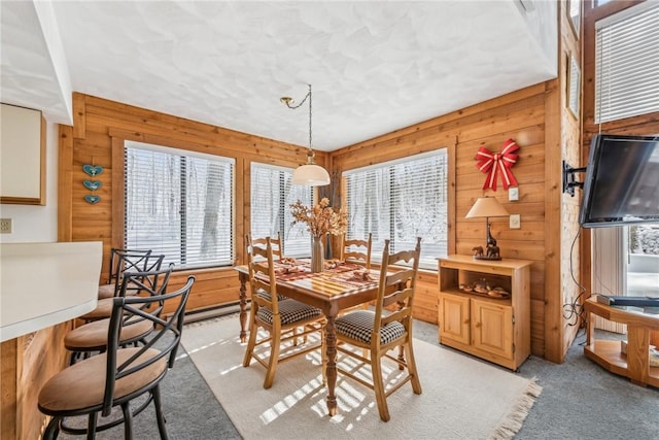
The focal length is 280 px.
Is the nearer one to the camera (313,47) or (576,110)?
(313,47)

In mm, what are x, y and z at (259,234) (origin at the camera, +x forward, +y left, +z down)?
(4285, 1065, 221)

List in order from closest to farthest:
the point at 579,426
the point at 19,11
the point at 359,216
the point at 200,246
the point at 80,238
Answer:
the point at 19,11 < the point at 579,426 < the point at 80,238 < the point at 200,246 < the point at 359,216

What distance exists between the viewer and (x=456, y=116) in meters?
3.28

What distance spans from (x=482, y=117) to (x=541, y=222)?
126 cm

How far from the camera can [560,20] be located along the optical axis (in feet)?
8.25

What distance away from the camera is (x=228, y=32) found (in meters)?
1.96

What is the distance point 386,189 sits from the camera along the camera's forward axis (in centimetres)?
422

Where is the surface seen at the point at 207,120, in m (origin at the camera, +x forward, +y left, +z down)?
(3.60, 1.57, -1.28)

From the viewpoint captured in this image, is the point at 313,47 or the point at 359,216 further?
the point at 359,216

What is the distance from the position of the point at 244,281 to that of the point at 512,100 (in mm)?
3312

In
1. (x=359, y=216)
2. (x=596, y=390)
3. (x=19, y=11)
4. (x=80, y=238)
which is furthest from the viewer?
(x=359, y=216)

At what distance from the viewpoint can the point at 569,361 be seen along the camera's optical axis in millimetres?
2492

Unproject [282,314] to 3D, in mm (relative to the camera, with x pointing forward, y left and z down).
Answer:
(2225, 373, 753)

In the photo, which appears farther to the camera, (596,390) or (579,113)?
(579,113)

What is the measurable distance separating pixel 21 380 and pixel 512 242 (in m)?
3.53

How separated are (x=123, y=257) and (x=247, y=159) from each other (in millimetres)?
2009

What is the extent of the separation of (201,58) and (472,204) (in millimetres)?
3000

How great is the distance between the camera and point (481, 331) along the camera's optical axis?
8.29 ft

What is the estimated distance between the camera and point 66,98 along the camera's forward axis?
2.34 m

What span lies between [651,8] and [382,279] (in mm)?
3849

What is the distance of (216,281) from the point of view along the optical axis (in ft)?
12.3

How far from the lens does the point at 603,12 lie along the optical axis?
9.98ft
